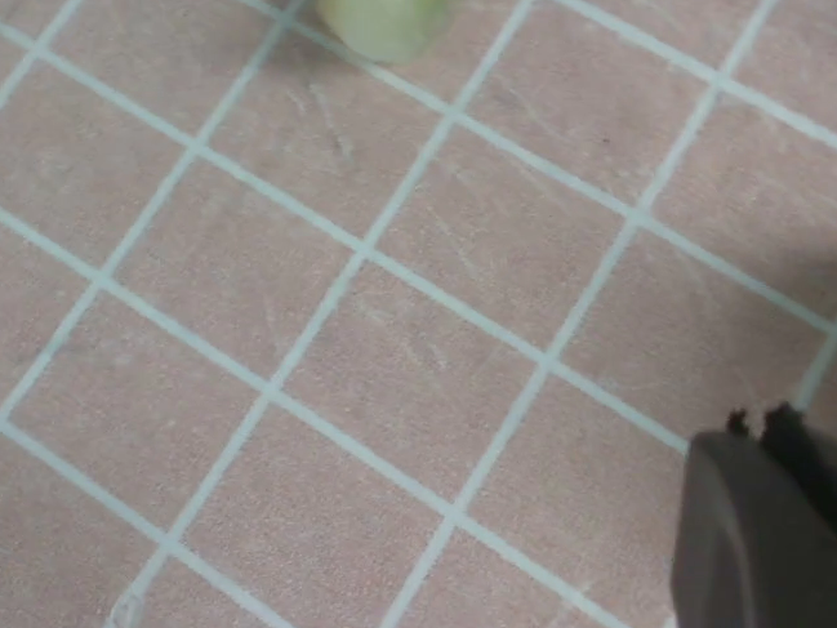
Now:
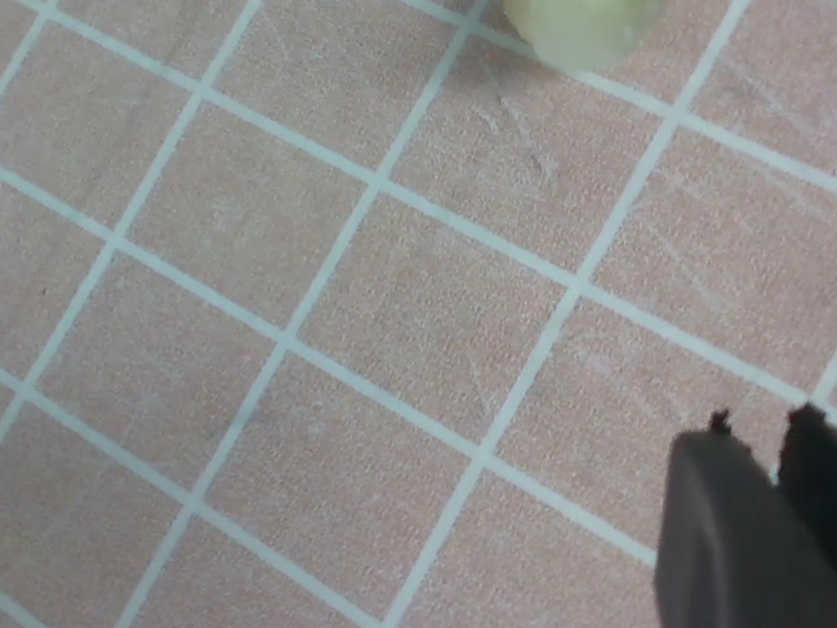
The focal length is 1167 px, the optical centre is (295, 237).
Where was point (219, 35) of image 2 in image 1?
[60, 2]
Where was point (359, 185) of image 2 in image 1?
[178, 147]
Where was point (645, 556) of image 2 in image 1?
[403, 482]
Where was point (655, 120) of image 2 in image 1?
[436, 117]
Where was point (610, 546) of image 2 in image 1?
[373, 471]
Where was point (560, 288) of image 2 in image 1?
[349, 251]
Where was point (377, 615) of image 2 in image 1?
[163, 527]
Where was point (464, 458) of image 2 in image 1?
[254, 392]
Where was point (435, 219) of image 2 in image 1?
[244, 183]
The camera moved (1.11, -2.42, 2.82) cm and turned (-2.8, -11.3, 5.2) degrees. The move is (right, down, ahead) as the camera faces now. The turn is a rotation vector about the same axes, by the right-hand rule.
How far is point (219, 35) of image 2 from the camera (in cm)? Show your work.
Same point in image 1: (60, 2)
Lens distortion: small
Corrected for the turn = (60, 2) rotated by (2.8, 11.3, -5.2) degrees = (269, -41)
Parallax in y = -41 - 35 = -76 px
Pixels from centre = -41 - 237 = -278 px
Depth = (focal length * move down - pixels from centre * move ahead) / parallax = (1167 * (-2.42) - (-278) * 2.82) / (-76) = (-2824.14 - (-783.96)) / (-76) = -2040.18 / (-76) = 26.8 cm
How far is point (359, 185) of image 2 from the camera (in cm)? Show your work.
Same point in image 1: (178, 147)
Lens distortion: small
Corrected for the turn = (178, 147) rotated by (2.8, 11.3, -5.2) degrees = (398, 90)
Parallax in y = 90 - 185 = -95 px
Pixels from centre = 90 - 237 = -147 px
Depth = (focal length * move down - pixels from centre * move ahead) / parallax = (1167 * (-2.42) - (-147) * 2.82) / (-95) = (-2824.14 - (-414.54)) / (-95) = -2409.6 / (-95) = 25.4 cm
